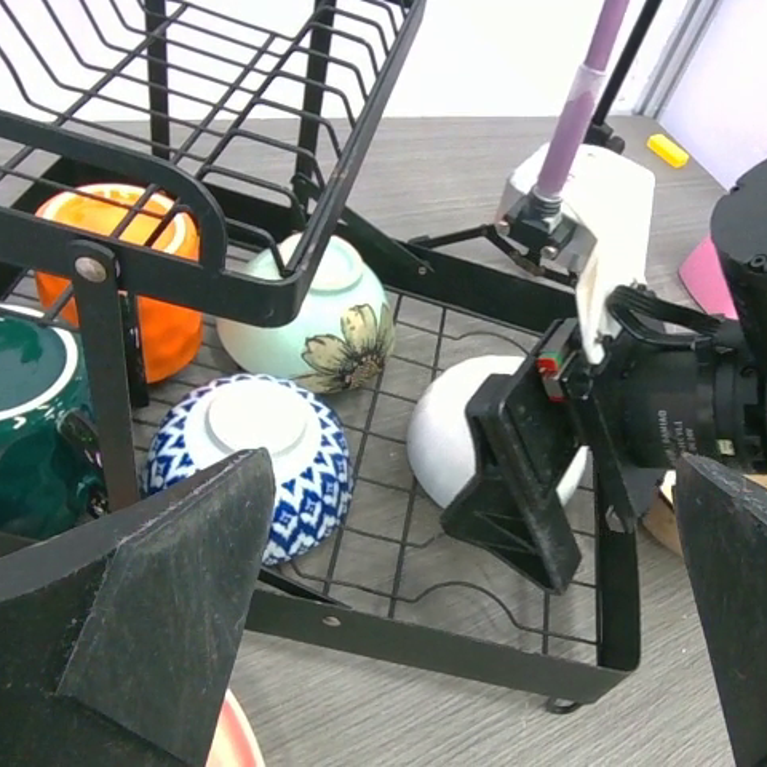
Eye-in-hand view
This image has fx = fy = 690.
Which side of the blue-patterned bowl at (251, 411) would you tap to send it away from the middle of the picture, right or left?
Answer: right
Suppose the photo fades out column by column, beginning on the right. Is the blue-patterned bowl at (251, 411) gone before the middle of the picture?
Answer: no
